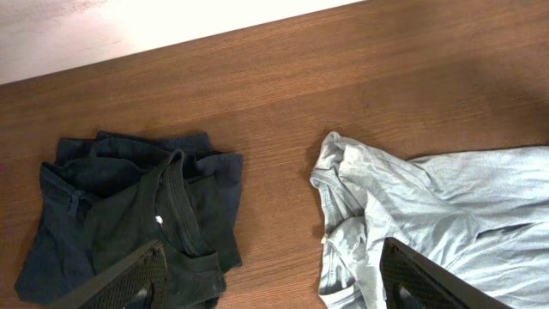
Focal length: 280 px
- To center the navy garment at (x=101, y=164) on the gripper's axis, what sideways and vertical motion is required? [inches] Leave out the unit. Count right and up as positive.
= (-9.9, -4.6)
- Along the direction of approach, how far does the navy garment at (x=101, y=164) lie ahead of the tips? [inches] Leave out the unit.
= 11.1
